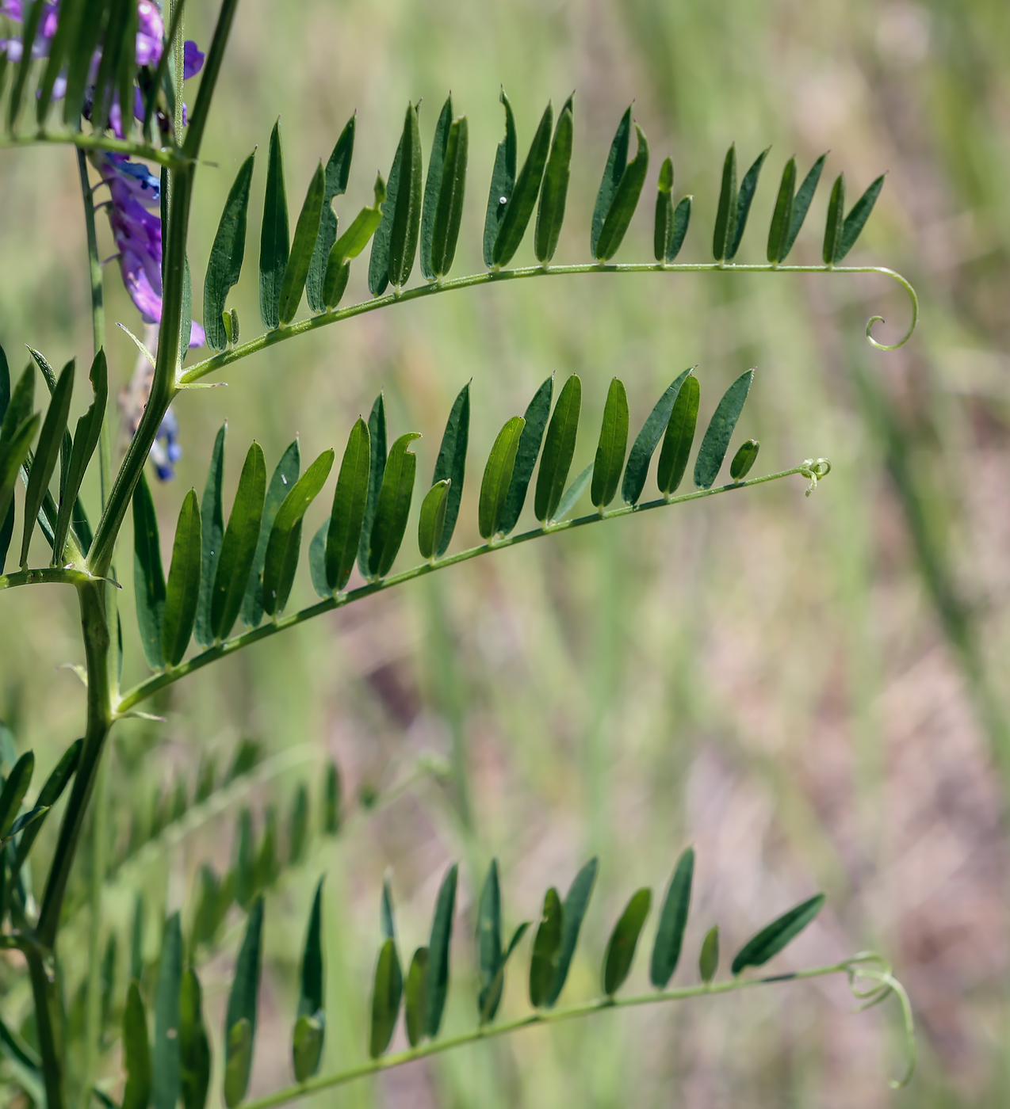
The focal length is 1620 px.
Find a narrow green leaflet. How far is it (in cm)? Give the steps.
Position in the image: (210, 539)
Edges: (201, 645), (223, 424)
Size in pixels = √((223 - 201)² + (645 - 424)²) = 222 px
Physical size ≈ 2.3 cm
Depth = focal length × physical size / size in pixels = 1620 × 2.3 / 222 = 16.8 cm
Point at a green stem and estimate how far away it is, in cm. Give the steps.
Position in the image: (540, 273)
Edges: (179, 379), (895, 273)
Size in pixels = √((895 - 179)² + (379 - 273)²) = 724 px
Physical size ≈ 6.9 cm
Depth = focal length × physical size / size in pixels = 1620 × 6.9 / 724 = 15.4 cm
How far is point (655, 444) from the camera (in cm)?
17.2
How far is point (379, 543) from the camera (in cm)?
16.8
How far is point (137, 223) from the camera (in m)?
0.163
